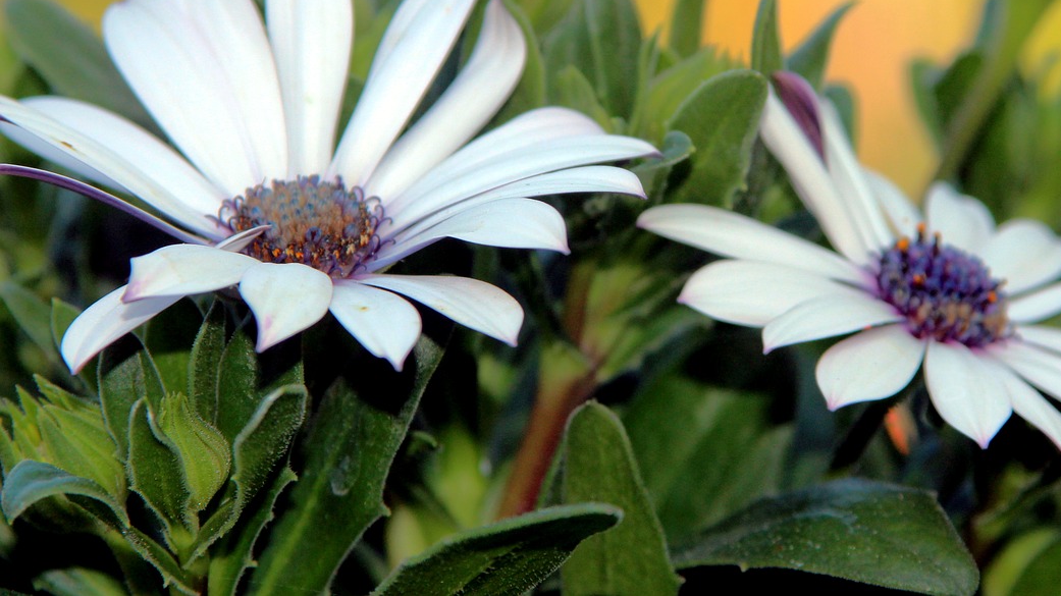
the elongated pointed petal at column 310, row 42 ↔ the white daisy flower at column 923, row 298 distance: 63 millimeters
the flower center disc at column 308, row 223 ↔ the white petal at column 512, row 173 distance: 20 millimeters
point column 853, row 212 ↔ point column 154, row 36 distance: 71 millimeters
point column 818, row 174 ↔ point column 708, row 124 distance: 17 millimeters
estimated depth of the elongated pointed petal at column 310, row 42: 186 millimeters
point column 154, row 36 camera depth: 182 millimeters
